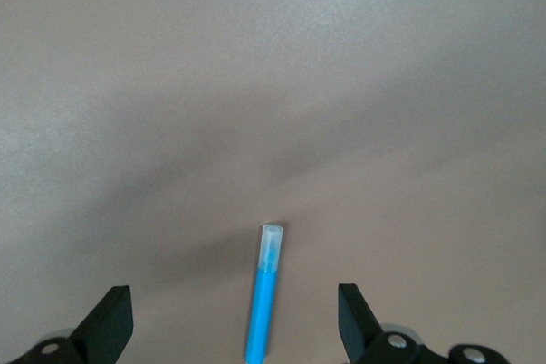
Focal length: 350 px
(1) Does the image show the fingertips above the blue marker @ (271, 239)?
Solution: no
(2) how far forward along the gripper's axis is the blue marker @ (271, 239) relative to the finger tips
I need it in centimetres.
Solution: 10.2
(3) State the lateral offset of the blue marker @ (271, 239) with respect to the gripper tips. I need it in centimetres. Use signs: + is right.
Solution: 2.1
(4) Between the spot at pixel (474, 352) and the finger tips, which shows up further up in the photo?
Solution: the finger tips
